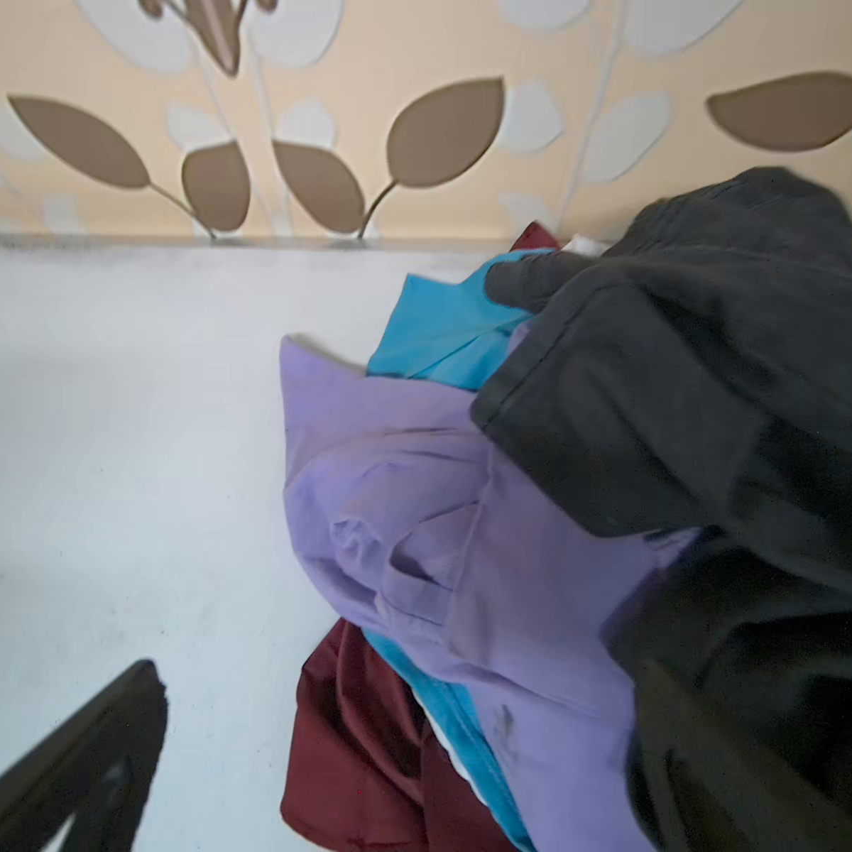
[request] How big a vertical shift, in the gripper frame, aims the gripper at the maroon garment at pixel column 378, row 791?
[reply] Down 6.4 inches
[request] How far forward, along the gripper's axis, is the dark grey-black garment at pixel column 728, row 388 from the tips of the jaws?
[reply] 3.3 inches
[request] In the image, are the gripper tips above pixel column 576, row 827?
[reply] Yes
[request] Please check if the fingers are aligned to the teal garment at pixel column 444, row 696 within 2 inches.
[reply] No
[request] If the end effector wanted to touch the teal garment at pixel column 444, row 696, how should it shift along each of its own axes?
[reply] Right 0.9 inches / down 5.3 inches / forward 3.5 inches
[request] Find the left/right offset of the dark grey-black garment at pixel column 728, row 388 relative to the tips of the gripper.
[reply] Right 4.4 inches
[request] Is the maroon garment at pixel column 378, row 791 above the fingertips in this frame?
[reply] No
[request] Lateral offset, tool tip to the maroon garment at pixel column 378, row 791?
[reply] Left 0.3 inches
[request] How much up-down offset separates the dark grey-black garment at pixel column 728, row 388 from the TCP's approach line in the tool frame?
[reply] Up 0.9 inches
